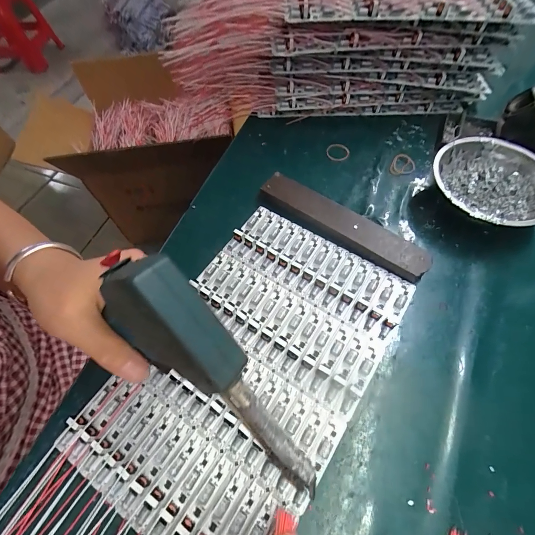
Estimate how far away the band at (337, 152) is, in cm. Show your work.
Edges: (325, 153), (350, 153)
Actual size ≈ 3.2 cm
Size in pixels = 350 − 325 = 25 px
Focal length ≈ 300 px
Depth = focal length × actual size ÷ size in pixels = 300 × 3.2 ÷ 25 = 38.4 cm
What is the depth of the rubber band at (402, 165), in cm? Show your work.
Edges: (389, 166), (415, 166)
Actual size ≈ 3.2 cm
Size in pixels = 415 − 389 = 26 px
Depth = focal length × actual size ÷ size in pixels = 300 × 3.2 ÷ 26 = 36.9 cm
